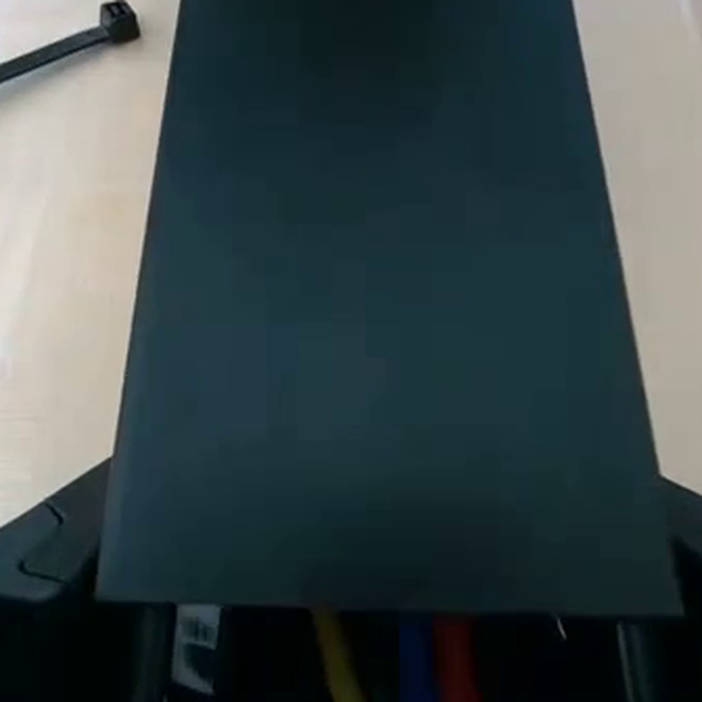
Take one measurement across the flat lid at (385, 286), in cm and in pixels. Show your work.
Actual size ≈ 5.4 cm
Edge pixels: (138, 286), (623, 286)
Apparent size = 623 - 138 = 485 px
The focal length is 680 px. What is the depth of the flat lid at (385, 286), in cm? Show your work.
Depth = focal length × actual size / apparent size = 680 × 5.4 / 485 = 7.6 cm
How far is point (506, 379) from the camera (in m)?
0.070
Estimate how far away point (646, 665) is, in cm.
7.3
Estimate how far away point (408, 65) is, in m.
0.087
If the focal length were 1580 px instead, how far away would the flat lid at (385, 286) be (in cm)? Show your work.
Depth = focal length × actual size / apparent size = 1580 × 5.4 / 485 = 17.6 cm
